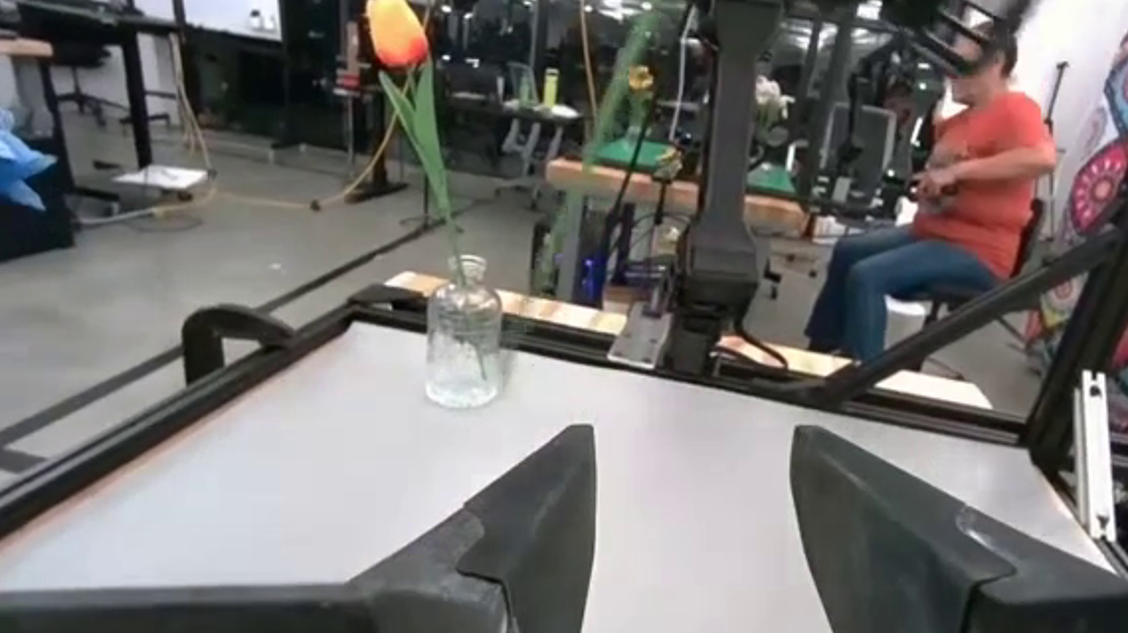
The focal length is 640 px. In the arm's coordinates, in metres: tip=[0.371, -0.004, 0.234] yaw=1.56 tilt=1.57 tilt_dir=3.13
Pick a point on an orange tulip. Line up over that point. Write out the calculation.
Orange tulip: pixel (398, 36)
Where the gripper would land: below the image
Offset right in the image ≈ -0.187 m
Offset up in the image ≈ 0.379 m
Image right, in the arm's axes = (cos(yaw), sin(yaw)) = (cos(1.56), sin(1.56)) = (0.011, 1.000)
Image up, in the arm's axes = (-sin(yaw), cos(yaw)) = (-1.000, 0.011)
Move = offset right × image right + offset up × image up = -0.187 × (0.011, 1.000) + 0.379 × (-1.000, 0.011) = (-0.381, -0.183) m
Goal = tip + move = (0.371, -0.004) + (-0.381, -0.183) = (-0.010, -0.187) m
Distance to move = √((-0.381)² + (-0.183)²) = 0.423 m
Lined up to begin with (within 0.02 m)? 0.423 ≥ 0.02, so no
